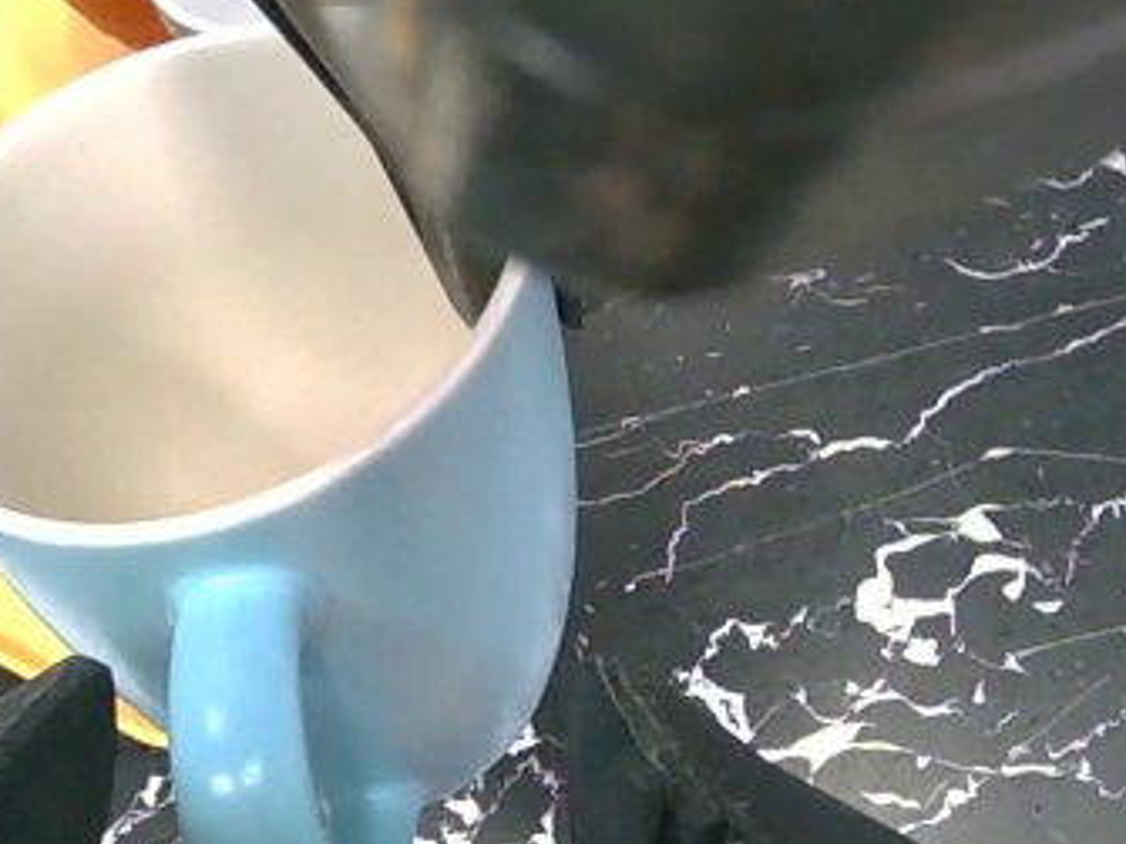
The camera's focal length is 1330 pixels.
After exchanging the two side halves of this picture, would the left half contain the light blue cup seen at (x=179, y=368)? no
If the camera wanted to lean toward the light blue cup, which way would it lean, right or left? left
